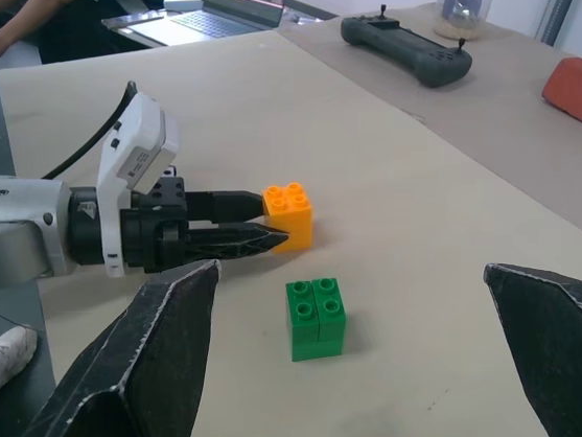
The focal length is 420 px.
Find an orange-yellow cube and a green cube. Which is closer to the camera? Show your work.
Orange-yellow cube: pixel (288, 210), depth: about 29.1 cm
Green cube: pixel (325, 289), depth: about 23.9 cm
Comparison: 23.9 < 29.1
Closer: green cube
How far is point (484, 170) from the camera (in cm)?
40.3
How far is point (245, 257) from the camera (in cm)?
30.8
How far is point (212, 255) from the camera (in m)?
0.27
